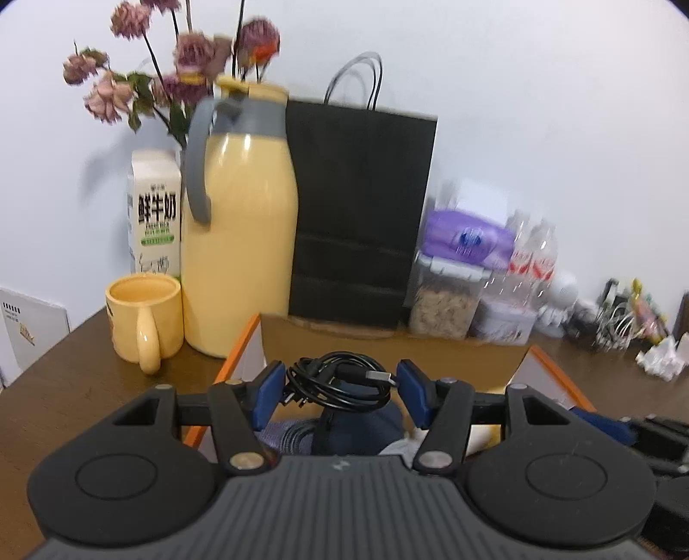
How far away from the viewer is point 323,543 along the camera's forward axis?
3.8 cm

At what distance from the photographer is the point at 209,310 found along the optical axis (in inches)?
13.31

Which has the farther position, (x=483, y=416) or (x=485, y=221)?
(x=485, y=221)

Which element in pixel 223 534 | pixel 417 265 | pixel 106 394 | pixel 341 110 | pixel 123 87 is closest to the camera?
pixel 223 534

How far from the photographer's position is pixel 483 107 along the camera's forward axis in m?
0.49

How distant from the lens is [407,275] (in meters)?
0.48

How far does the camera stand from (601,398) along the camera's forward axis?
356 mm

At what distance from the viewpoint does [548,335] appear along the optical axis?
0.57 m

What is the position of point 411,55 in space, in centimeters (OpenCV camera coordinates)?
(12.5, -41.8, 45.9)

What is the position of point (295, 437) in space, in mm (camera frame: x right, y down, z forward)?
(-33, 105, 206)

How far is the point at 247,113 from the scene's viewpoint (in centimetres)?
29.3

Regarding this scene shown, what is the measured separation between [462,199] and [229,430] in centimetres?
50.0

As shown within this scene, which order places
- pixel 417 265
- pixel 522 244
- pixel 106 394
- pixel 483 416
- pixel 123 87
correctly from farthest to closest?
pixel 522 244 > pixel 417 265 > pixel 123 87 > pixel 106 394 > pixel 483 416

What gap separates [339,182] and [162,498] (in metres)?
0.44

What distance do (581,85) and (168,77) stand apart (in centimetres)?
77.8

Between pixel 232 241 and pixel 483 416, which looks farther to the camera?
pixel 232 241

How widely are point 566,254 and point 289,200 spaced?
1.971 ft

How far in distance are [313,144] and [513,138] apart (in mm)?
387

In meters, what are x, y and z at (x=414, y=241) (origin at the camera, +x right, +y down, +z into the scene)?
(0.106, -0.069, 0.459)

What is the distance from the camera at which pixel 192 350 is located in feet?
1.18

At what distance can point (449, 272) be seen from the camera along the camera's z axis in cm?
44.4

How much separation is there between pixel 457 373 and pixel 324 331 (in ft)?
0.55
